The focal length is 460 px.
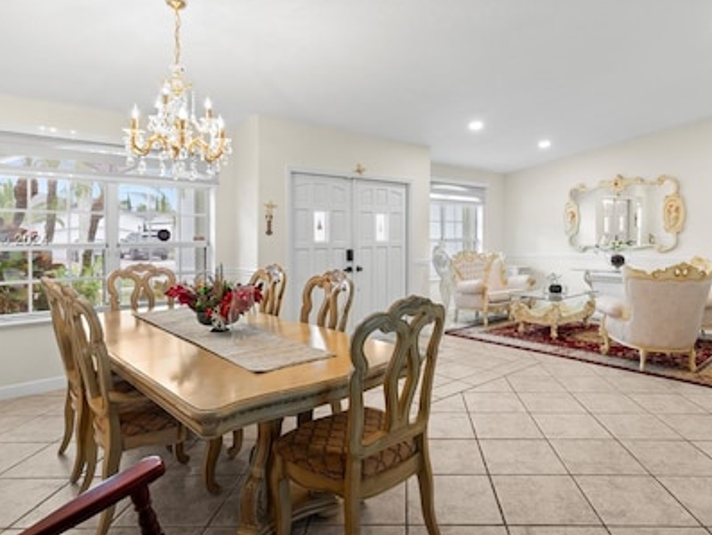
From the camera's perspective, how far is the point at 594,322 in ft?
19.8

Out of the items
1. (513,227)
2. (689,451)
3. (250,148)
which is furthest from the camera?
(513,227)

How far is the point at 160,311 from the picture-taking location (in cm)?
321

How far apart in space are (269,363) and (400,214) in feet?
13.4

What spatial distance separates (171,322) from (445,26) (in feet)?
8.58

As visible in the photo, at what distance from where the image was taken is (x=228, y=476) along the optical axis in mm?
2515

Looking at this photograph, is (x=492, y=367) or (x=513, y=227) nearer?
(x=492, y=367)

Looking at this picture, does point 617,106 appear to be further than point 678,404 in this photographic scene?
Yes

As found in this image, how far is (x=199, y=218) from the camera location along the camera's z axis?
4680 millimetres

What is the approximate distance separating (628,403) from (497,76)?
2861 millimetres

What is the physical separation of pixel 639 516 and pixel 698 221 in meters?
5.08

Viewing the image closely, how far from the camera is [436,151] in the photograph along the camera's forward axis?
6134mm

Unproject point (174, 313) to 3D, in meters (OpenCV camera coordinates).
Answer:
(-1.16, 0.28, 3.09)

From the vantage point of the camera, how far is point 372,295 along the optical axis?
554cm

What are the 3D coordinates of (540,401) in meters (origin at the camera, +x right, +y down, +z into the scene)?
(1.40, 0.99, 3.37)

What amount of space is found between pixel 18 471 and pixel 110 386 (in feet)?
3.54

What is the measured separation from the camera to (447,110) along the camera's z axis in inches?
181

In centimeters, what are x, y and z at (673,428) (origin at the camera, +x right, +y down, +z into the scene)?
(206, 103, 284)

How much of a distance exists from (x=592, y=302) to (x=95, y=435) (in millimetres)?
5142

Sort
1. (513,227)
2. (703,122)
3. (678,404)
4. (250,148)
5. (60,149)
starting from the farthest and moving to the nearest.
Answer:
(513,227) > (703,122) > (250,148) > (60,149) > (678,404)

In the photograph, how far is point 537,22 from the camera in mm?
2995

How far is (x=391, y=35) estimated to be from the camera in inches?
121

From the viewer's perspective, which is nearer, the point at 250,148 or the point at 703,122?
the point at 250,148
